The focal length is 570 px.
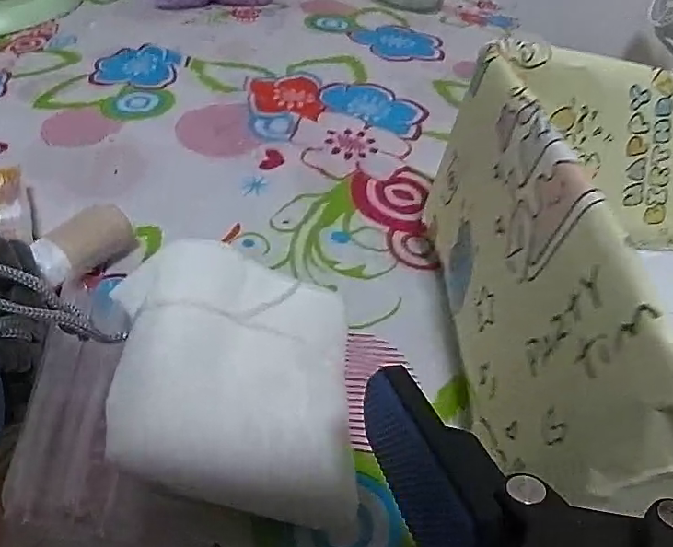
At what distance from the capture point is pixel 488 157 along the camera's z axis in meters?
0.181

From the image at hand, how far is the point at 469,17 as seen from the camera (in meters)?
0.547

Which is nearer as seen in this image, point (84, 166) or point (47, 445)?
point (47, 445)

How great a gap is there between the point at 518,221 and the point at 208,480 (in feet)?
0.357

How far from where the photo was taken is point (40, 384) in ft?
0.523

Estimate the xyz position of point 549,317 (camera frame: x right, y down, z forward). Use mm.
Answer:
(54, 11, 135)

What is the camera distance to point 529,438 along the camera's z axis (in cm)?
13.9

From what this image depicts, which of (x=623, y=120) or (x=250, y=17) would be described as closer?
(x=623, y=120)

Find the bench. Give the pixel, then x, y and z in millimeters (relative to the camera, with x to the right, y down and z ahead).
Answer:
[169,137], at (-94, -78, 308)

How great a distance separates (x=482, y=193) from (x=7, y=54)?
1.369 feet

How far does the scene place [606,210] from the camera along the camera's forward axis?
11.8 centimetres

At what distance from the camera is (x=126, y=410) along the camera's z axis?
13.7 cm

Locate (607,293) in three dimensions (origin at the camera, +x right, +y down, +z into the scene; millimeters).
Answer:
(58, 5, 110)

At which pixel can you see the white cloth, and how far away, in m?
(234, 386), 0.155 m

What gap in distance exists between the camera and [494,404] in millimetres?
165

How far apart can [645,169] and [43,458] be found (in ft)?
0.845

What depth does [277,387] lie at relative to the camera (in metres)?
0.163

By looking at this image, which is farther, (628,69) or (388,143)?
(388,143)

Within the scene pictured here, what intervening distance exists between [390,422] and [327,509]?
2.11 inches
